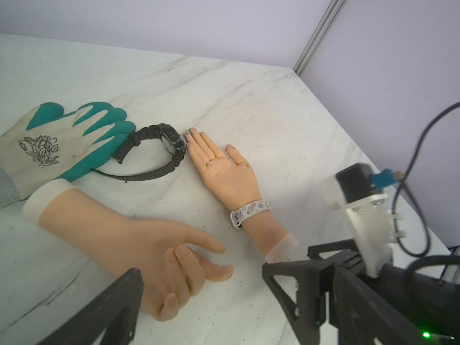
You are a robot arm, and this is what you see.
Must the end effector translate rightward to align with the black watch?
Options: Yes | No

No

Along the gripper frame's vertical axis, how far is the black watch from where the gripper points? Use millimetres.

5 millimeters up

How far should I advance the hand so its fingertips are level with the black watch?
Options: 352 millimeters | 143 millimeters | 224 millimeters

224 millimeters

